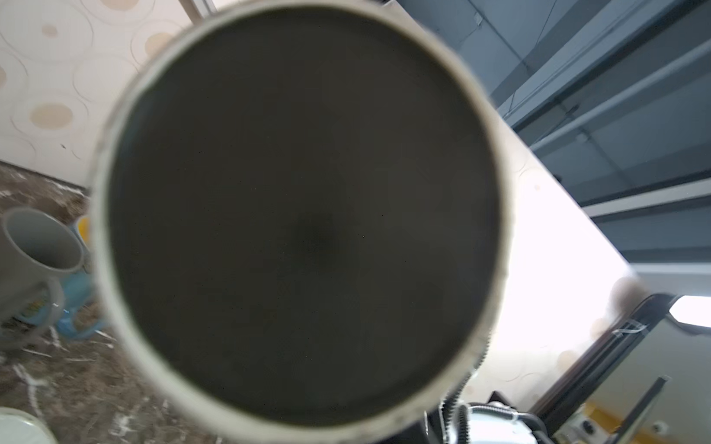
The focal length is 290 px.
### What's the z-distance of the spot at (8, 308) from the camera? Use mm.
279 mm.

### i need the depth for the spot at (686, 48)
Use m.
1.909 m.

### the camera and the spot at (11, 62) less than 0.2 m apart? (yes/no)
No.

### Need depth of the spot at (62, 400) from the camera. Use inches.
13.1 in.

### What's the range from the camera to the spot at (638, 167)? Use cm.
254.1 cm.

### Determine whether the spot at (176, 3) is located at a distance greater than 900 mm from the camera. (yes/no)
No.

